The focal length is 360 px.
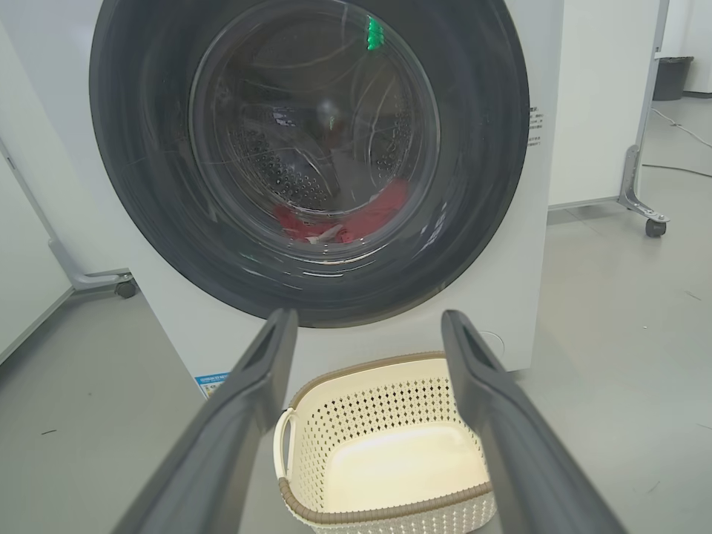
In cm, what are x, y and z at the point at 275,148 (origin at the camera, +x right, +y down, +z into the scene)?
(-10.7, -15.9, 49.8)

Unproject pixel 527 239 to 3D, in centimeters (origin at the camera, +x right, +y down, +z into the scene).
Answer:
(24.9, -4.0, 50.9)

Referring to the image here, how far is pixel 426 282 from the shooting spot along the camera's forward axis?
0.484 meters

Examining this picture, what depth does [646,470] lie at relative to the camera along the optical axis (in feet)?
1.524

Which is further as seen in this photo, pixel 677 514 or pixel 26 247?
pixel 26 247

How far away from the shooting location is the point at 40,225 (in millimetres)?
1129

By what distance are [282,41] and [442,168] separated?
0.782ft

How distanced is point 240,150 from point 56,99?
8.10 inches

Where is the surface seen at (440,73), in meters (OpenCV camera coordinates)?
(0.095, -0.215, 0.402)

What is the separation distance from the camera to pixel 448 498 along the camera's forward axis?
0.362 meters

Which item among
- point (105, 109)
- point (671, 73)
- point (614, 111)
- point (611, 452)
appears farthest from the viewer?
point (671, 73)

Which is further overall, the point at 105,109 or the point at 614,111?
the point at 614,111

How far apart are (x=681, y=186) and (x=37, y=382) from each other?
2.177 metres

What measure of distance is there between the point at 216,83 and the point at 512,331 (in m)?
0.559

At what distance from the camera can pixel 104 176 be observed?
461 mm

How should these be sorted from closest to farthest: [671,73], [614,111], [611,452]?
[611,452] → [614,111] → [671,73]

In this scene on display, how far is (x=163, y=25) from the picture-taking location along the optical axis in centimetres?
37.6

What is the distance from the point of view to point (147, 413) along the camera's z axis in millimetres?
752

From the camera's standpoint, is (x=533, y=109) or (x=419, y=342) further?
(x=419, y=342)

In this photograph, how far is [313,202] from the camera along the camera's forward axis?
1.756 feet

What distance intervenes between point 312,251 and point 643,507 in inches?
22.34

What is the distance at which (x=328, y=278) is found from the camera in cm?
49.4

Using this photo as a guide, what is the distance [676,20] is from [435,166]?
319.0cm
